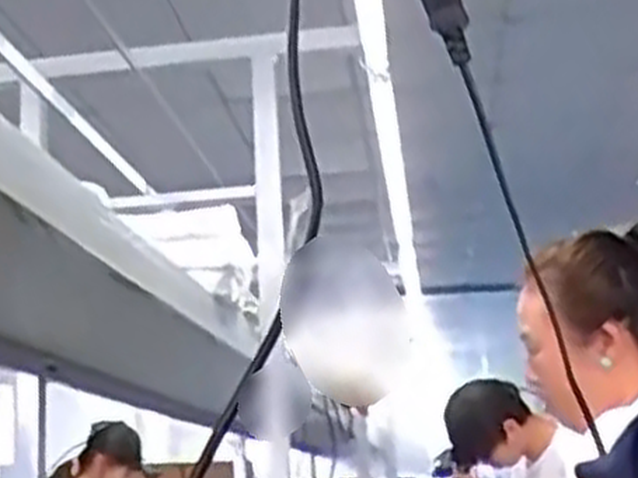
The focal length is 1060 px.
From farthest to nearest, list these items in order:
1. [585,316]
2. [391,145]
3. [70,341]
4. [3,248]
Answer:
1. [391,145]
2. [70,341]
3. [3,248]
4. [585,316]

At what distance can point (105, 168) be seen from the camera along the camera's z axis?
1641 millimetres

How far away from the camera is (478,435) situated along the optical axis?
2531 mm

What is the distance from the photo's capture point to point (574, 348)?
1.290m

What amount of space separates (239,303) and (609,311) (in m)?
0.530

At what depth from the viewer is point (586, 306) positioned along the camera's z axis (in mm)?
1308

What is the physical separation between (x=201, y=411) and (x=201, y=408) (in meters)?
0.029

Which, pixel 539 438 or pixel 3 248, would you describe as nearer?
pixel 3 248

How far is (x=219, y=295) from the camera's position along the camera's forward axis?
1.449m

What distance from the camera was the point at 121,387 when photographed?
213.0 cm

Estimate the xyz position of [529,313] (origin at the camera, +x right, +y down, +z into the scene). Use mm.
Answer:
(270, 96, 1371)

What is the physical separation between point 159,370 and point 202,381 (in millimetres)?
179

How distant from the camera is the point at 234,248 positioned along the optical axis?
1486 mm

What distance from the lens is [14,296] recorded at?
161.6 cm

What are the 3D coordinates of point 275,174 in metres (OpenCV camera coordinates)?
(-0.091, -0.134, 2.228)

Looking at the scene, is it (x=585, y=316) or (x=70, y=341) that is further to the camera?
(x=70, y=341)

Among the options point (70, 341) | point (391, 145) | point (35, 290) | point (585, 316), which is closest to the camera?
point (585, 316)

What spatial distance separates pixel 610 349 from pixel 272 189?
100.5 centimetres

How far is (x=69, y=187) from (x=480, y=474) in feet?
5.925

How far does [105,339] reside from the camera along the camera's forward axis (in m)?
1.977

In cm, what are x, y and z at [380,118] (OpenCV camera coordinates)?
(15.2, -29.7, 265.0)

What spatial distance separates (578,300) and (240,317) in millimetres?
506
